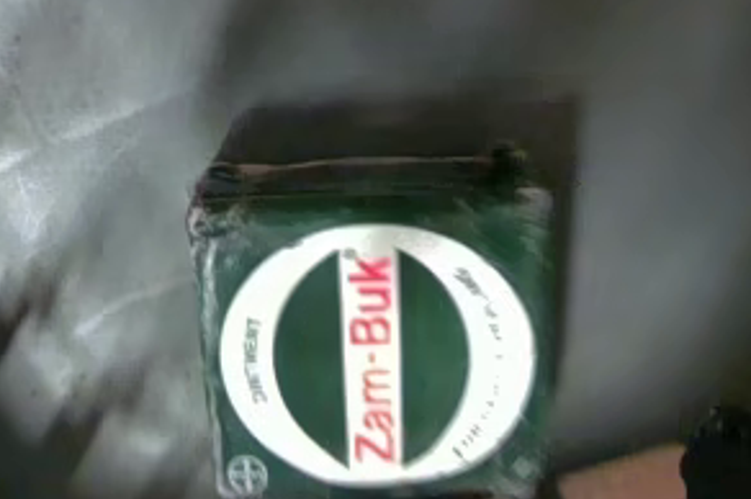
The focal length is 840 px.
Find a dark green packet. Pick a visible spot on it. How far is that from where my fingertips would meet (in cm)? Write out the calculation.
Where the fingertips would meet: at (264, 456), depth ≈ 9.5 cm
Dark green packet: at (374, 263), depth ≈ 14.2 cm
Forward = object depth - fingertip depth = 14.2 - 9.5 = 4.7 cm
Right of the fingertips ≈ 1.8 cm
Down from the fingertips ≈ -1.6 cm
Distance = sqrt(forward^2 + right^2 + down^2) = sqrt(4.7^2 + 1.8^2 + (-1.6)^2) = 5.3 cm
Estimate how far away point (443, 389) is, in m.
0.149
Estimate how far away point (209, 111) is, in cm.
16.1
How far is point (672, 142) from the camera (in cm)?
16.1
